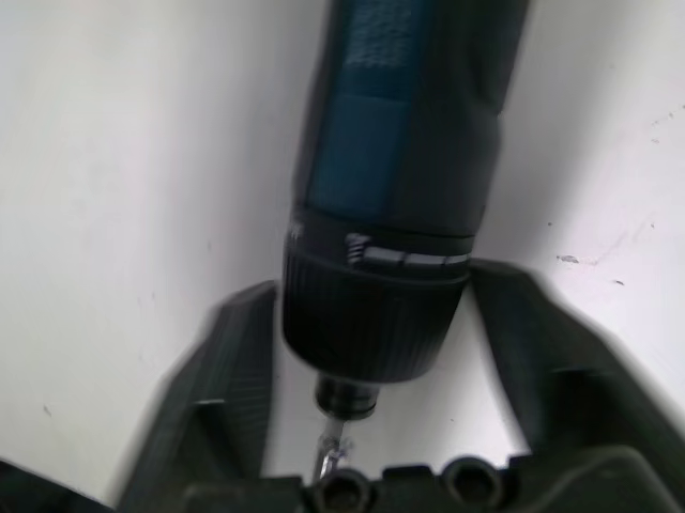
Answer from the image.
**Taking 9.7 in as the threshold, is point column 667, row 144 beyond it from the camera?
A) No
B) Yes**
A

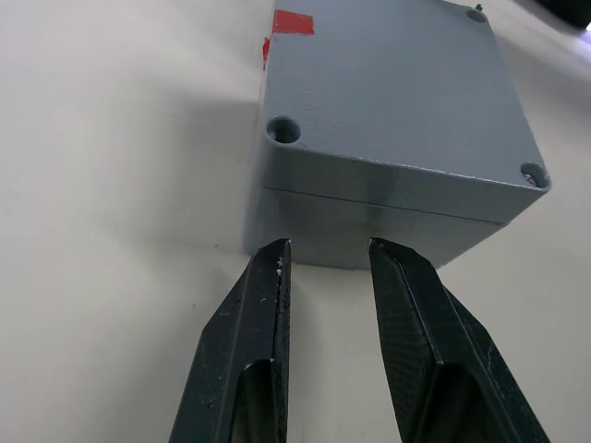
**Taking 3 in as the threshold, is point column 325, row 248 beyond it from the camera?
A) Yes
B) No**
A

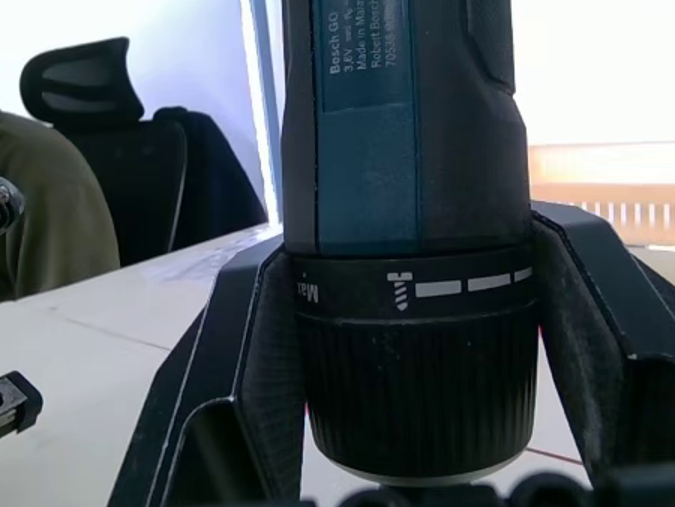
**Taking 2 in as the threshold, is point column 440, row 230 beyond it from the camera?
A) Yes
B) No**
A

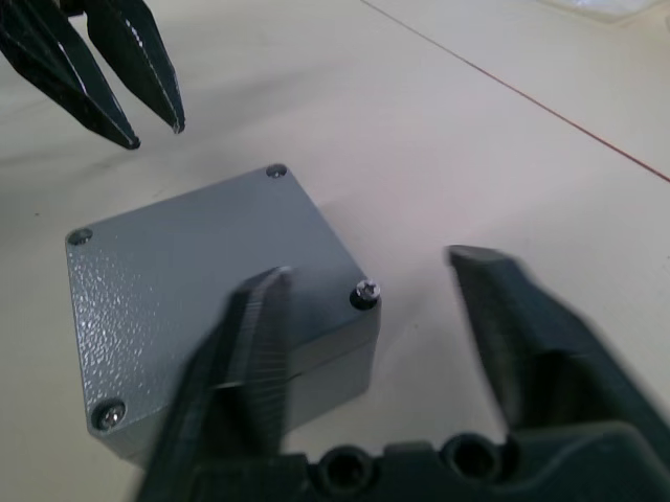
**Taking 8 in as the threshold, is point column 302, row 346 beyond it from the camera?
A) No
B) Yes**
A

